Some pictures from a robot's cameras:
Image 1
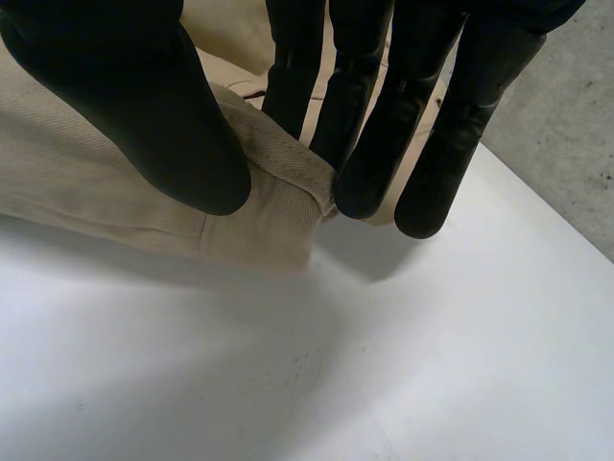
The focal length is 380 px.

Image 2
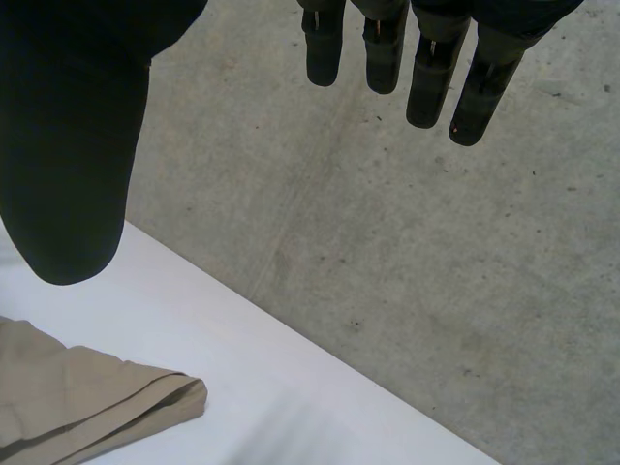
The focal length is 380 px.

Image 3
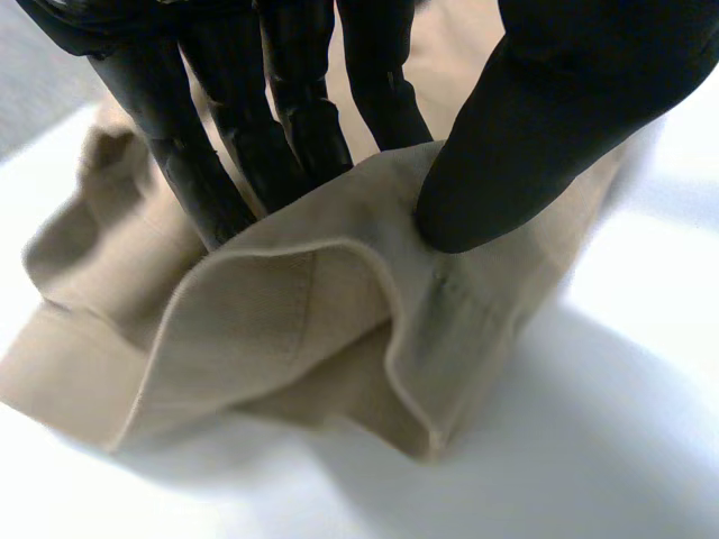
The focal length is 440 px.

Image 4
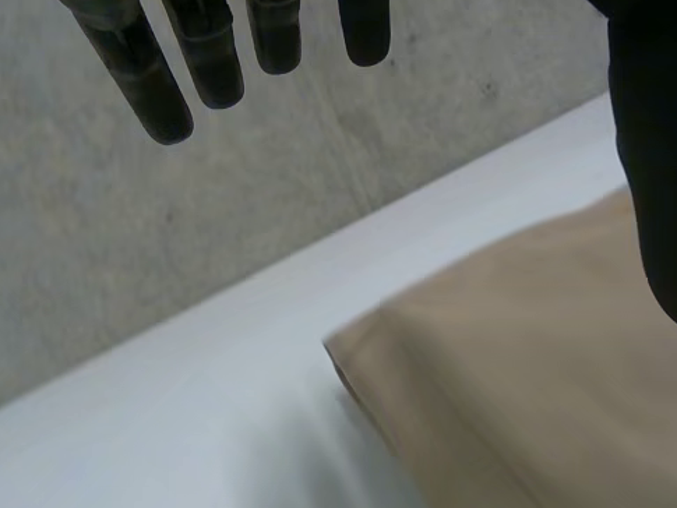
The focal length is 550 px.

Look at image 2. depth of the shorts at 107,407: 395 mm
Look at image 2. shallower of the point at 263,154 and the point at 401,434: The point at 401,434
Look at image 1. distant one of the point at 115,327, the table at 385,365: The table at 385,365
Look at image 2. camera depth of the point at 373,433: 564 mm
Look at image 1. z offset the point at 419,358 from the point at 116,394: 77 mm
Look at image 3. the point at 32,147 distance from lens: 660 mm
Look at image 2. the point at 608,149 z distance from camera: 562 mm
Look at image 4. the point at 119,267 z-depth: 608 mm
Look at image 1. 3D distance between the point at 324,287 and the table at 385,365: 49 mm
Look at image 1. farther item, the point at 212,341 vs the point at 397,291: The point at 397,291
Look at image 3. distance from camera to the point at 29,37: 631 mm
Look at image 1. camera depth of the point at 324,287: 204 mm
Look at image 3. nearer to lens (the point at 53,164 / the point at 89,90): The point at 53,164
